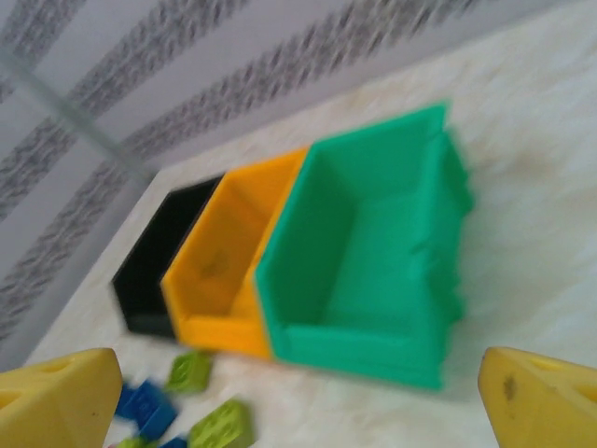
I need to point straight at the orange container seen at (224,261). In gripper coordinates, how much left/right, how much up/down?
7.6 centimetres to the left, 12.4 centimetres down
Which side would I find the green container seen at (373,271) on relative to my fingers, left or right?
right
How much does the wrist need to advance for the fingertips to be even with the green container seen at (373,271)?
approximately 18.6 centimetres
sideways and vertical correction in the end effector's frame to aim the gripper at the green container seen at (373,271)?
6.1 centimetres to the right, 9.0 centimetres down
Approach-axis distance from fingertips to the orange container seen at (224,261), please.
approximately 25.8 centimetres
